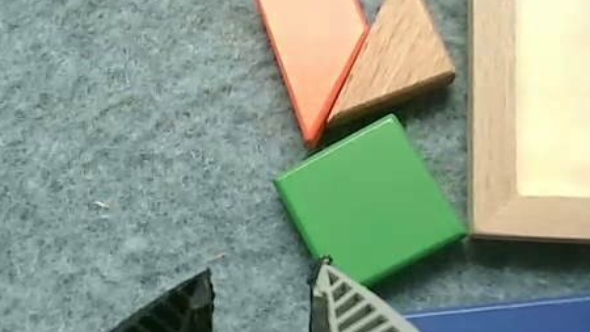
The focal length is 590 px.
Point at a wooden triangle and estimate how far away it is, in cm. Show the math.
Pixel: (392, 50)
Endpoints: (363, 44), (446, 83)
Apparent size = sqrt((446 - 363)**2 + (83 - 44)**2) = 92 px
Real size ~ 2.3 cm
Depth = focal length * real size / apparent size = 590 * 2.3 / 92 = 14.8 cm
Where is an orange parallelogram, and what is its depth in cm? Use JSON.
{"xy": [311, 12], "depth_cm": 15.9}
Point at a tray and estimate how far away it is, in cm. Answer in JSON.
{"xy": [491, 84], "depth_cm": 15.0}
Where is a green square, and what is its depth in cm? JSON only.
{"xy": [370, 201], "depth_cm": 14.5}
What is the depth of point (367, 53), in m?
0.153
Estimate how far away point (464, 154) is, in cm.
15.3
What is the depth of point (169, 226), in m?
0.165
